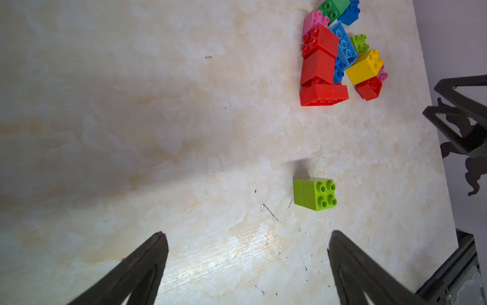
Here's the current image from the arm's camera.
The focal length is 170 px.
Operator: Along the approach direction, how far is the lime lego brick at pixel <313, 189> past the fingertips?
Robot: 9.3cm
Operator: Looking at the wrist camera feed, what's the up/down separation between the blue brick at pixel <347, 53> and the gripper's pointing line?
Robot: Up 8.8cm
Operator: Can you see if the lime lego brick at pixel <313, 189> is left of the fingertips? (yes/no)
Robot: No
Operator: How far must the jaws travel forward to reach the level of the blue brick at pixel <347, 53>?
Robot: 25.2cm
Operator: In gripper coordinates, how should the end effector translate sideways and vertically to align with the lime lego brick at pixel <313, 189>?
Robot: Right 7.9cm; down 4.4cm
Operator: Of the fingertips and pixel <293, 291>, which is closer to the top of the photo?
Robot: The fingertips
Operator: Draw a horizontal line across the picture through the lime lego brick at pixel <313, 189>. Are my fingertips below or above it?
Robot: Below
